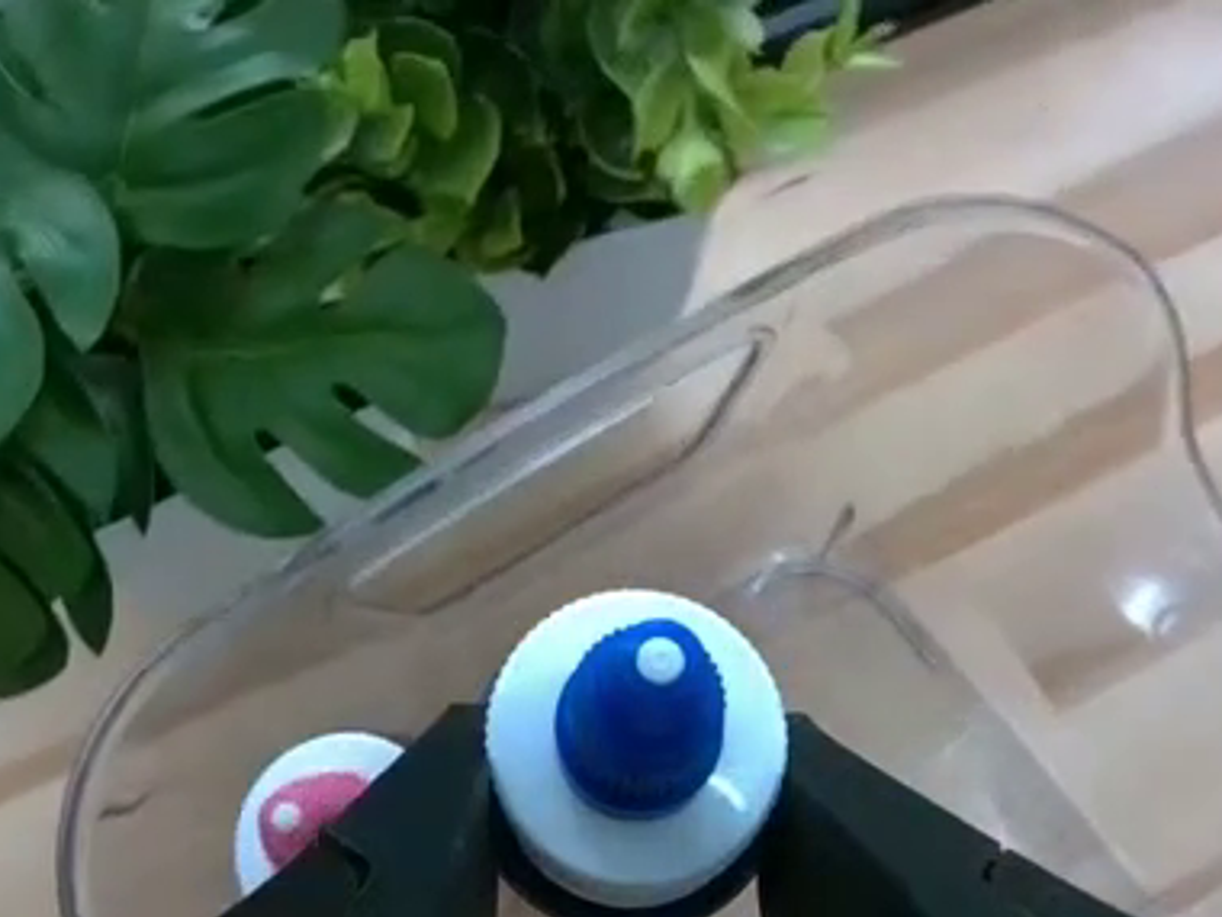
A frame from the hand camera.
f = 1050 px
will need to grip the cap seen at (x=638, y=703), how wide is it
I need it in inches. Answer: 0.6 inches
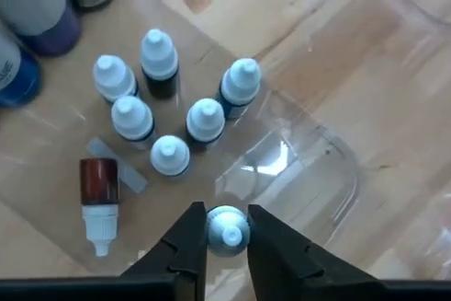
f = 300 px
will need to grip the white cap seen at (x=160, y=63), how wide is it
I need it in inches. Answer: 0.6 inches
